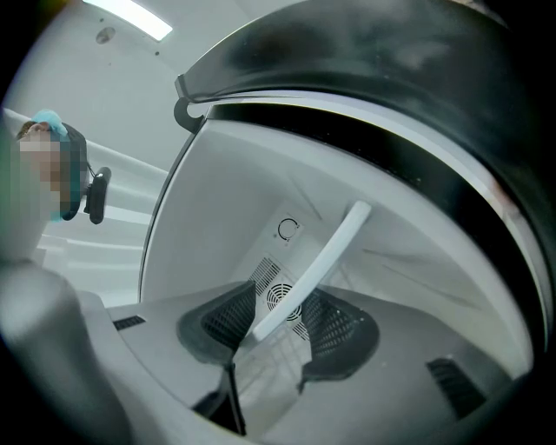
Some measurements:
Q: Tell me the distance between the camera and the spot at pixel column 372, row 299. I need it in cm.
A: 6.4 centimeters.
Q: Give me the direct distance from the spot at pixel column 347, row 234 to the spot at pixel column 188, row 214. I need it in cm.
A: 17.3 centimeters.
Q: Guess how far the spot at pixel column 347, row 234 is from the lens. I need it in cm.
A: 6.3 centimeters.
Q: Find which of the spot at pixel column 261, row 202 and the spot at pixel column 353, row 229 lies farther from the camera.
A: The spot at pixel column 261, row 202.
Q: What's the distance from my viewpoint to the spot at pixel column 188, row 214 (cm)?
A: 14.8 centimeters.
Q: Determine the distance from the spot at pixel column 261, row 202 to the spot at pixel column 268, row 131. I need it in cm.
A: 17.4 centimeters.
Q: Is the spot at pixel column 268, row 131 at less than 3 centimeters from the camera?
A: No.
